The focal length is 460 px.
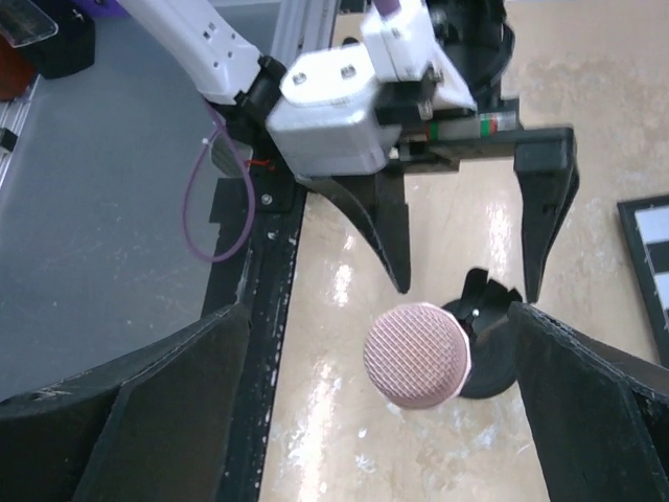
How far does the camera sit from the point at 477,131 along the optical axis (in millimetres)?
190

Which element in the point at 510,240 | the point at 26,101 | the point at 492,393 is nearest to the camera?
the point at 492,393

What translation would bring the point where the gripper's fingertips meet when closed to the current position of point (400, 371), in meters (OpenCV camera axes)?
(0.015, 0.022, 0.040)

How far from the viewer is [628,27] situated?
1.802 feet

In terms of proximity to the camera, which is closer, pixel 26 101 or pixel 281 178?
pixel 281 178

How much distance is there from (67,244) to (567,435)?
0.73 m

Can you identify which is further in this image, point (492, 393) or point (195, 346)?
point (492, 393)

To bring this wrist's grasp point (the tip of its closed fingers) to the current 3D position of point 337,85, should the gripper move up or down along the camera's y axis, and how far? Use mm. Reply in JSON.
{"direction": "up", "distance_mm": 85}

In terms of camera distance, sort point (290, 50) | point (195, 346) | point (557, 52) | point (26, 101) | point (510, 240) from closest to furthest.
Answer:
point (195, 346) < point (510, 240) < point (557, 52) < point (290, 50) < point (26, 101)

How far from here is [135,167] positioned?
0.69m

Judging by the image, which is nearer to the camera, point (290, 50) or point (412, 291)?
point (412, 291)

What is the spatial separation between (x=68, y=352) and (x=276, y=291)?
29.2 centimetres

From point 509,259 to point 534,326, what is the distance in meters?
0.41

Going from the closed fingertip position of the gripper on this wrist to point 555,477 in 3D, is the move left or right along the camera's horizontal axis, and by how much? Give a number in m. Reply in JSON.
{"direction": "right", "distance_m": 0.040}

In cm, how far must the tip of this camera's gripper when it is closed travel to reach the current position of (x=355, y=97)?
8.0

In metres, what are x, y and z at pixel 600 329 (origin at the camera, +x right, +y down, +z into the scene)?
(0.281, 0.083, 0.452)

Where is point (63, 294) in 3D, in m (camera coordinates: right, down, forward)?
(-0.370, 0.060, 0.656)

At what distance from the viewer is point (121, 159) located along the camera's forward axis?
708 mm

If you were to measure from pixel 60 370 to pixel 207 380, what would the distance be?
609 mm

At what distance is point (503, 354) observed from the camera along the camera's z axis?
46.7cm

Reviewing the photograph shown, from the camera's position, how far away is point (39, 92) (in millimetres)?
808

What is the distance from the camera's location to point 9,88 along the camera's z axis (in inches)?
31.48

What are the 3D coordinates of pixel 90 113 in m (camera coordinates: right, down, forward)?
(-0.385, -0.218, 0.759)

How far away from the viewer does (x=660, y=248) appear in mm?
440

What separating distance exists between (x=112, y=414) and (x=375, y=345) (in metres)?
0.13

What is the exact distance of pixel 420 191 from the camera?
560 millimetres

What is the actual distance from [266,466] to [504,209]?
40.1 cm
